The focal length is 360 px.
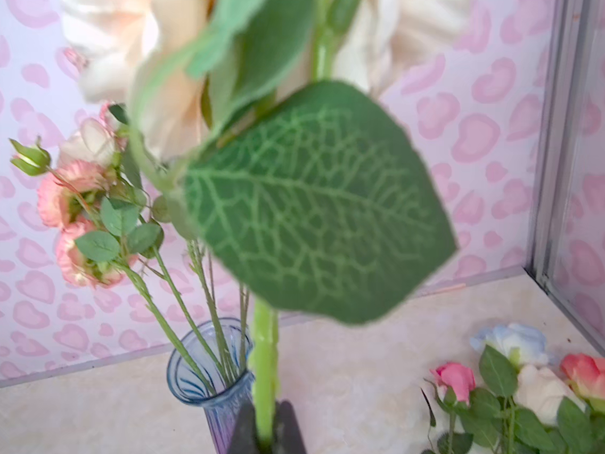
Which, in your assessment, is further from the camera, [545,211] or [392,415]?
[545,211]

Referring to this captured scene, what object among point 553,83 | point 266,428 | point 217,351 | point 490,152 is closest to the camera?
point 266,428

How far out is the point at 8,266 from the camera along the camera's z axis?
603 mm

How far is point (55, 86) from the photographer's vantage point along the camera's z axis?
47.2 cm

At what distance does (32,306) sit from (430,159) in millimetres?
773

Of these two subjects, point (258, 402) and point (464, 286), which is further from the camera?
point (464, 286)

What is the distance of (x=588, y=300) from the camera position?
619 mm

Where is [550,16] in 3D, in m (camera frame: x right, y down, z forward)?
(0.316, -0.255, 0.497)

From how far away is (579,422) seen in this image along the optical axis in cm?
45.0

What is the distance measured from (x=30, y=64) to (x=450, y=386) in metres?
0.70

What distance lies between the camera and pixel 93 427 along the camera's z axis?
591 mm

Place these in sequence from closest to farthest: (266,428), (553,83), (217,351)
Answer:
(266,428) → (217,351) → (553,83)

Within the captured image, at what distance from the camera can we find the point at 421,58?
0.271ft

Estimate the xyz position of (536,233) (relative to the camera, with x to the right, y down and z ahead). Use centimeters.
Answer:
(38.9, 0.9, 65.4)

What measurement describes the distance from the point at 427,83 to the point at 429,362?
38.4 centimetres

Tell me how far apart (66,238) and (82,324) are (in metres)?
0.45

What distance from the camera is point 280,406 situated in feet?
0.30

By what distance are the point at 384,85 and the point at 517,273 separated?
2.303 feet

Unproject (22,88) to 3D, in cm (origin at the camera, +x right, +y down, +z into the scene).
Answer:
(-40.4, -18.6, 46.7)

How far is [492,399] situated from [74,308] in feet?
2.35

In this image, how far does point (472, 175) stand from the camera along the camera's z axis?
0.60m

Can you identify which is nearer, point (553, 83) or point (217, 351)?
point (217, 351)

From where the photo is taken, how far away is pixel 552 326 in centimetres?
58.0
